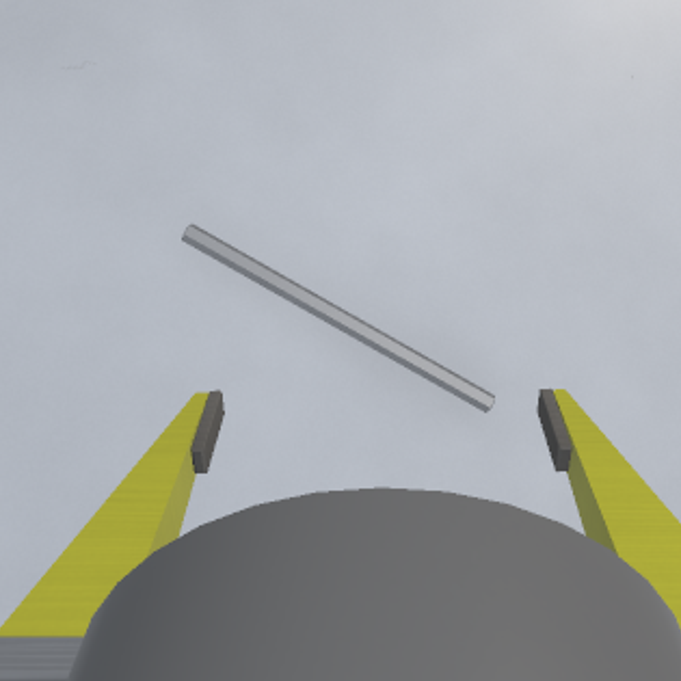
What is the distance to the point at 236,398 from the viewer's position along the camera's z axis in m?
0.175

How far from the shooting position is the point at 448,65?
192 mm

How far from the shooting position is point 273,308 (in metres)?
0.178

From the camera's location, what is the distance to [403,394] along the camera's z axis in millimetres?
179

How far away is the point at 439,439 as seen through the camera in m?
0.179

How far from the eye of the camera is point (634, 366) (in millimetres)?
187

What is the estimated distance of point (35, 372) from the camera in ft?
0.559

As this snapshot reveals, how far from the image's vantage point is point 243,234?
180 mm

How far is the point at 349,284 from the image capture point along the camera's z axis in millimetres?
181
